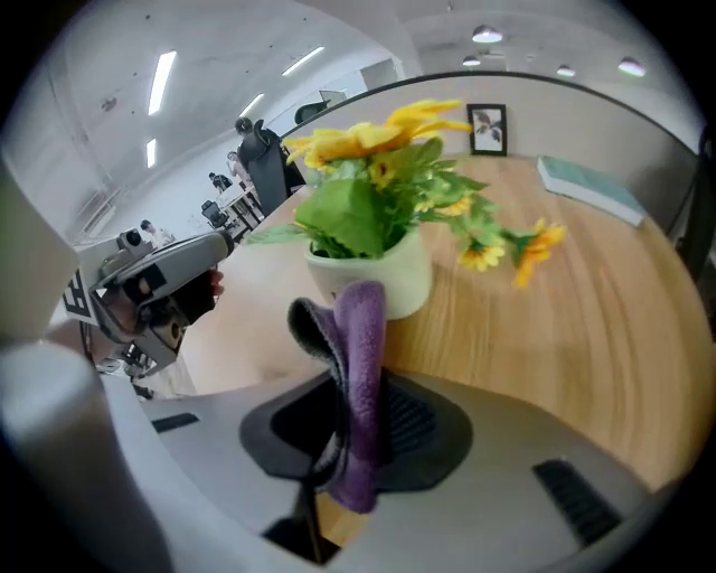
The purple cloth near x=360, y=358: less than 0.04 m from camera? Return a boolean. False
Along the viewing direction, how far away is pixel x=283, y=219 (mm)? Around 468 mm
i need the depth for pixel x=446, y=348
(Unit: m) Around 0.133 m
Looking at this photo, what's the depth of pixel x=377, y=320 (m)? Around 0.096 m
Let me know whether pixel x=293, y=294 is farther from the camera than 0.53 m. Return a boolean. False
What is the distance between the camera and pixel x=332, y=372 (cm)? Around 8.7 cm
